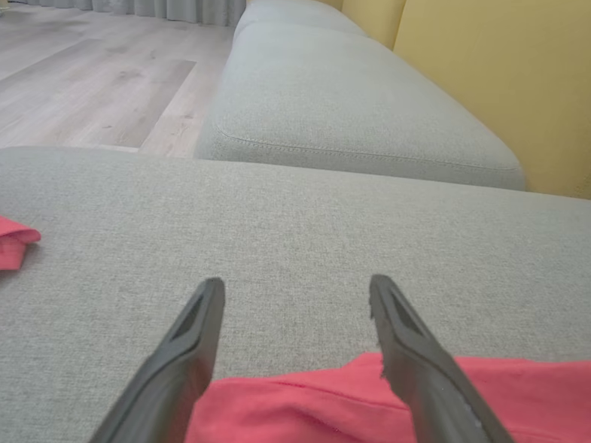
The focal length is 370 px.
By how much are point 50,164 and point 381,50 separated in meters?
1.142

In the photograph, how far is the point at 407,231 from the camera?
312mm

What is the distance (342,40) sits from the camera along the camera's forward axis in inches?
48.23

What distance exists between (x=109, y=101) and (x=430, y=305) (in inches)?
64.51

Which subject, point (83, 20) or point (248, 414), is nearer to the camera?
point (248, 414)

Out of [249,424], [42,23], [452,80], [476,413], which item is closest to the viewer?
[476,413]

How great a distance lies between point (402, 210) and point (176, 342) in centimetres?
29.8

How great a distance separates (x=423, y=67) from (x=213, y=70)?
53.48 inches

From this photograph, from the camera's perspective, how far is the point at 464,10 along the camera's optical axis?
0.993 metres

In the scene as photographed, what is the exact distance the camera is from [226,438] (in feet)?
0.444

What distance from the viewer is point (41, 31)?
2.378 metres

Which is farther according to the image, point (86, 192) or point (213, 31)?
point (213, 31)

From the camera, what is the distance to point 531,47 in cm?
72.1

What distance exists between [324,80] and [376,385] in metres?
0.684

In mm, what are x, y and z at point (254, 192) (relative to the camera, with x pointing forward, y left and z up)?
(343, 38, 26)

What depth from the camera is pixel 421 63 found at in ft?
3.945

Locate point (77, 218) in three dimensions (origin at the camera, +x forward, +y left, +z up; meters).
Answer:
(0.277, 0.165, 0.002)

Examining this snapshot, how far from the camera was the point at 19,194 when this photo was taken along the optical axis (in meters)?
0.299

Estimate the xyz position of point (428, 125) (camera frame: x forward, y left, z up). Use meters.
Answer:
(0.649, -0.228, 0.165)

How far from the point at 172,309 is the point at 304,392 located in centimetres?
10.3

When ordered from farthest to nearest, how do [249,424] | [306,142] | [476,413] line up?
[306,142], [249,424], [476,413]

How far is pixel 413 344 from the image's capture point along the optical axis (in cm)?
7.7

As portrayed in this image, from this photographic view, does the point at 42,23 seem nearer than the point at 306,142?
No
